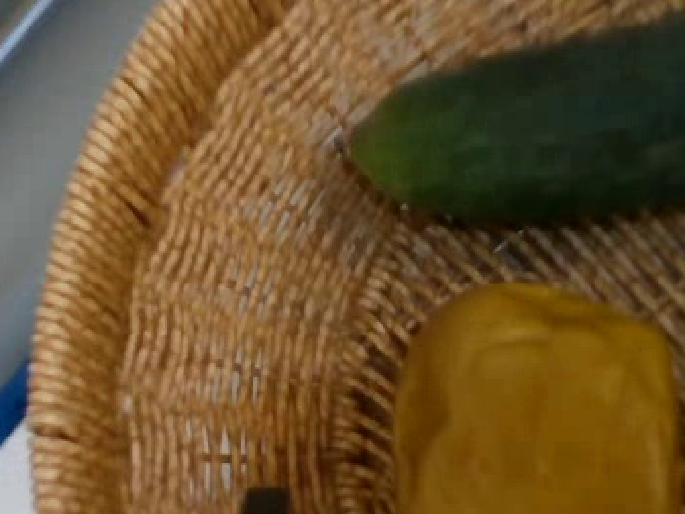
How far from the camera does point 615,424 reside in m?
0.21

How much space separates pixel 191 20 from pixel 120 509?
97 millimetres

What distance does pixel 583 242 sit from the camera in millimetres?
269

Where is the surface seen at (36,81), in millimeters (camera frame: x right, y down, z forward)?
(-117, -67, 458)

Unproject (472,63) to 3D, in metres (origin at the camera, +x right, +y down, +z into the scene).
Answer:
(0.028, -0.041, 0.257)

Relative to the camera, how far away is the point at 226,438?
257 millimetres

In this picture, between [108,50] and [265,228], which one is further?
[108,50]

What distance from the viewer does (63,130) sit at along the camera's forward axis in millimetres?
499

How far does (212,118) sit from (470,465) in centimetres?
9.2

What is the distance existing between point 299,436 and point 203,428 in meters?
0.02

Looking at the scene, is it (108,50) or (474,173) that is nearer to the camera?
(474,173)

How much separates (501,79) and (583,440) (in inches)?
3.10

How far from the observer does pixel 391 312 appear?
0.899 feet

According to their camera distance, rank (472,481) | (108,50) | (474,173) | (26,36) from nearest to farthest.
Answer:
(472,481)
(474,173)
(26,36)
(108,50)

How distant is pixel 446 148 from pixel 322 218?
37 mm

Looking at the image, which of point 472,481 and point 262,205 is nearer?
point 472,481

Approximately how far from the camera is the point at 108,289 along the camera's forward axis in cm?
23.5

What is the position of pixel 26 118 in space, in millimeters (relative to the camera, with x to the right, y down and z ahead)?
(-124, -54, 470)

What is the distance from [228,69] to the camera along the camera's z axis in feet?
0.81

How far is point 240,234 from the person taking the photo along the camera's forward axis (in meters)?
0.26

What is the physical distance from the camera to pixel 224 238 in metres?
0.26

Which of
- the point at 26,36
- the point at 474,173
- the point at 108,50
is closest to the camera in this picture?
the point at 474,173

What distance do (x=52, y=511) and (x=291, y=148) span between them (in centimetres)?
9.6
